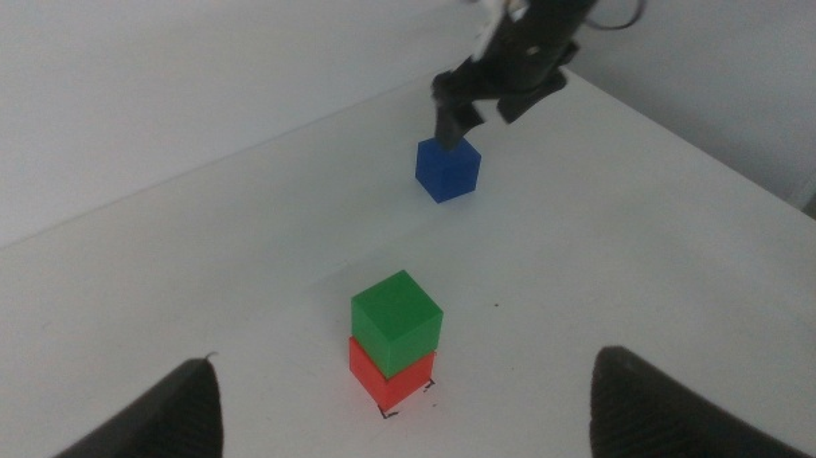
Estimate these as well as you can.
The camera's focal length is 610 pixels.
How far past the fingertips, in the pointing direction, is the green cube?
A. 4 in
B. 7 in
C. 12 in
-> C.
